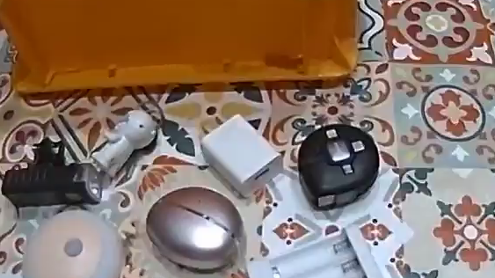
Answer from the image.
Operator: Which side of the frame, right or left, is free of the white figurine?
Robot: Right.
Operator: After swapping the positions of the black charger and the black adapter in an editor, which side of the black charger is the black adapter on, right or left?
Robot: Left.
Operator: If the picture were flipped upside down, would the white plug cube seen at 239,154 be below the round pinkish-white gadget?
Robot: Yes.
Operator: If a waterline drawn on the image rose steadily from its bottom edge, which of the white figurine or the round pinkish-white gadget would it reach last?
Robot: The white figurine.
